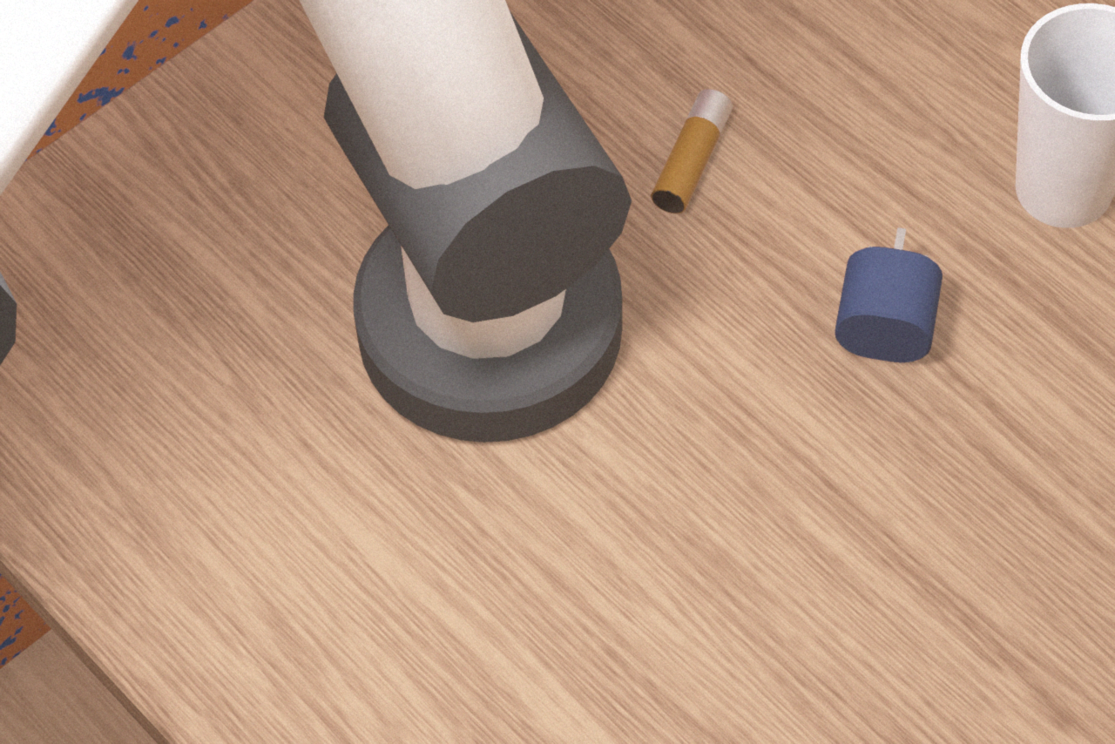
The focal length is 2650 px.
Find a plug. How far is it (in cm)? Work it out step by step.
Pixel: (888, 303)
Edge pixels: (879, 359), (901, 228)
Apparent size = √((901 − 879)² + (359 − 228)²) = 133 px
Real size ≈ 6.2 cm
Distance from the camera = focal length × real size / apparent size = 2650 × 6.2 / 133 = 123.5 cm
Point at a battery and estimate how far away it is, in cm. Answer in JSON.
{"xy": [692, 152], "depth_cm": 128.1}
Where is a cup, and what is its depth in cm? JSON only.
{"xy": [1060, 136], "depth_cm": 120.5}
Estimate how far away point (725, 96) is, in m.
1.299
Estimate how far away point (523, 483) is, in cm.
120.9
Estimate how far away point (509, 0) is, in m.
1.355
